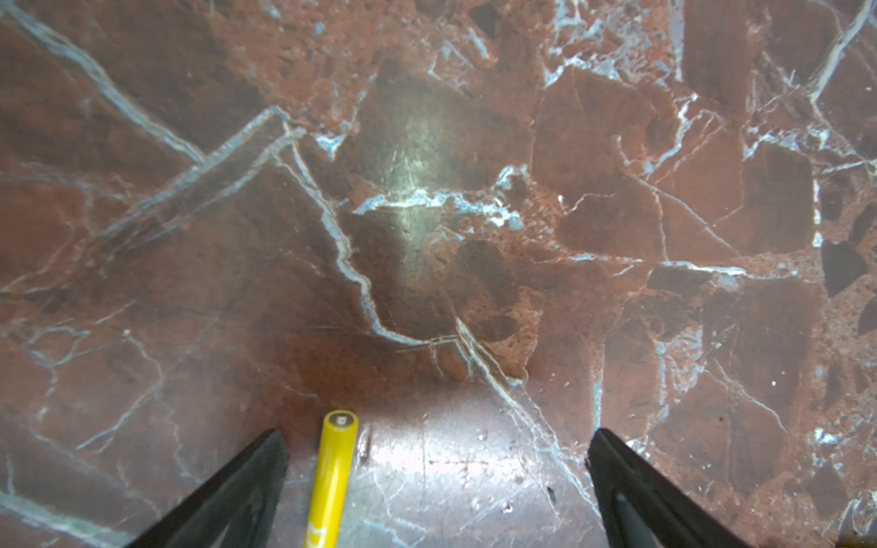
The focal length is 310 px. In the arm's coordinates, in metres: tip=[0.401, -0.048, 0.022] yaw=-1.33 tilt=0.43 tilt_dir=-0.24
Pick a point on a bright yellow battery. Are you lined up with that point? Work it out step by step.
Bright yellow battery: at (339, 423)
Going straight down, the gripper lands at: (426, 427)
Error right in the image ≈ -0.028 m
Error up in the image ≈ 0.008 m
Image right, in the arm's axes = (cos(yaw), sin(yaw)) = (cos(-1.33), sin(-1.33)) = (0.238, -0.971)
Image up, in the arm's axes = (-sin(yaw), cos(yaw)) = (0.971, 0.238)
Move = error right × image right + error up × image up = -0.028 × (0.238, -0.971) + 0.008 × (0.971, 0.238) = (0.001, 0.029) m
New position = tip + move = (0.401, -0.048) + (0.001, 0.029) = (0.402, -0.019) m
Distance to move = √(0.001² + 0.029²) = 0.029 m
Lined up (within 0.02 m)? 0.029 ≥ 0.02, so no
